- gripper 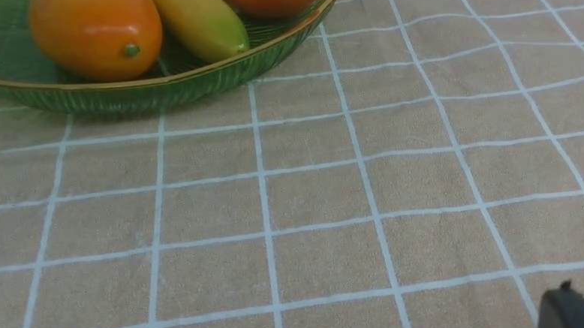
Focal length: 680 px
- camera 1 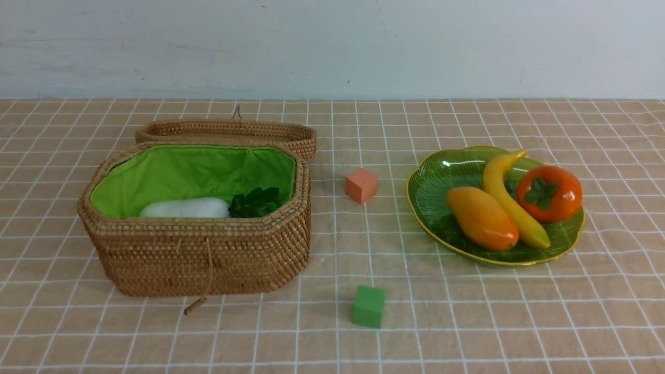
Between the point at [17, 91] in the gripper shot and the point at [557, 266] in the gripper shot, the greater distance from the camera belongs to the point at [17, 91] in the gripper shot.
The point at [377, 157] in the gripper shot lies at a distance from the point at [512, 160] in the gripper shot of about 6.3 cm.
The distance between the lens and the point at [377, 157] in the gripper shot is 32.5 cm.
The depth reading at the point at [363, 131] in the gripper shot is 34.1 cm.
